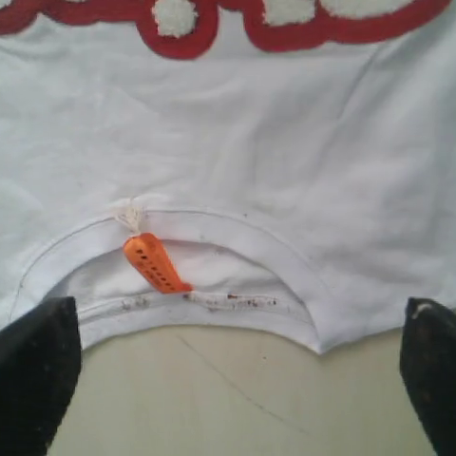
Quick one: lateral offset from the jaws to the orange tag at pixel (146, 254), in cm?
left: 5.0 cm
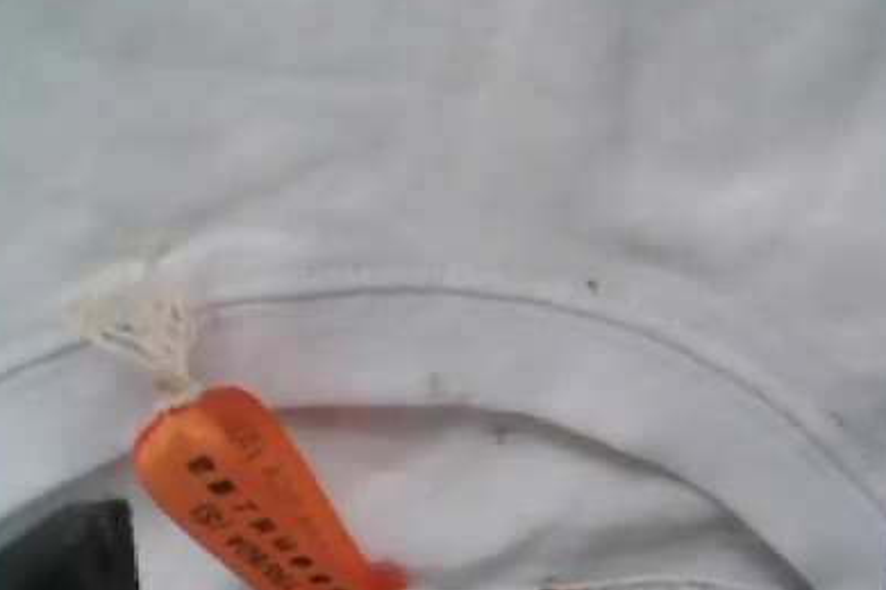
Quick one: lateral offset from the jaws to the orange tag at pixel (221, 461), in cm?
left: 4.1 cm
